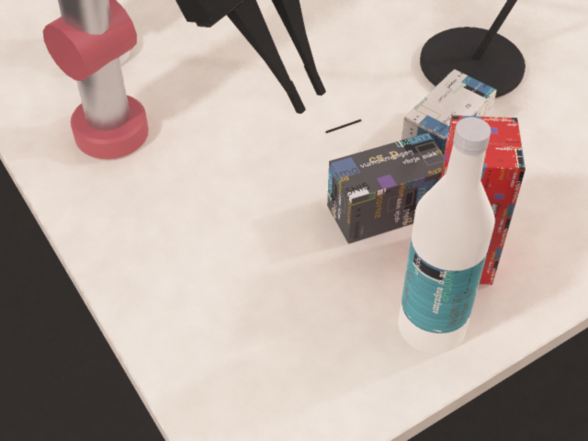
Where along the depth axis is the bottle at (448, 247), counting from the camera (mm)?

816

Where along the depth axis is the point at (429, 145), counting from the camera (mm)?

1047

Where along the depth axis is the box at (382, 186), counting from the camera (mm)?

1005

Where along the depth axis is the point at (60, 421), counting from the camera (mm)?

1851

